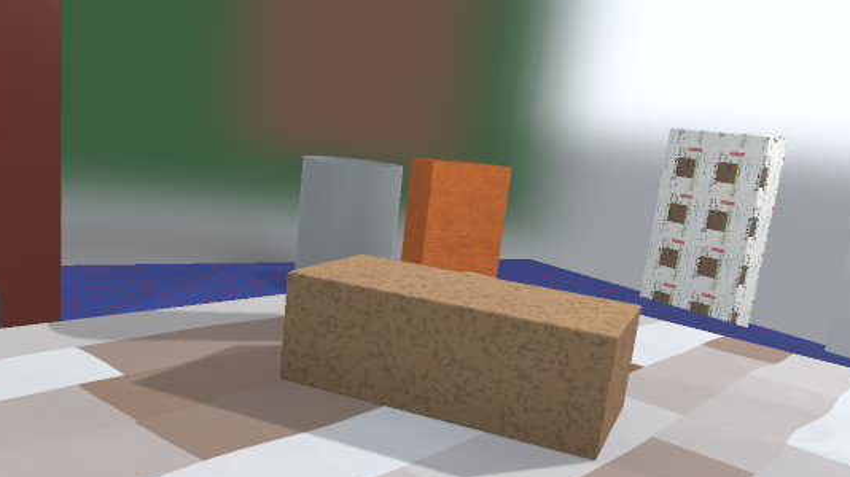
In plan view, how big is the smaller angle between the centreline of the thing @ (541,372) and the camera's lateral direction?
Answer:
22 degrees.
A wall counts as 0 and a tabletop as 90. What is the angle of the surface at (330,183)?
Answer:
0 degrees.
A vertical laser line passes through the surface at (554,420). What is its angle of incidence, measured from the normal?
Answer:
90 degrees.
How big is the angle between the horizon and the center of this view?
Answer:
8 degrees.
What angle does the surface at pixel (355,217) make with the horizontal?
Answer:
90 degrees.
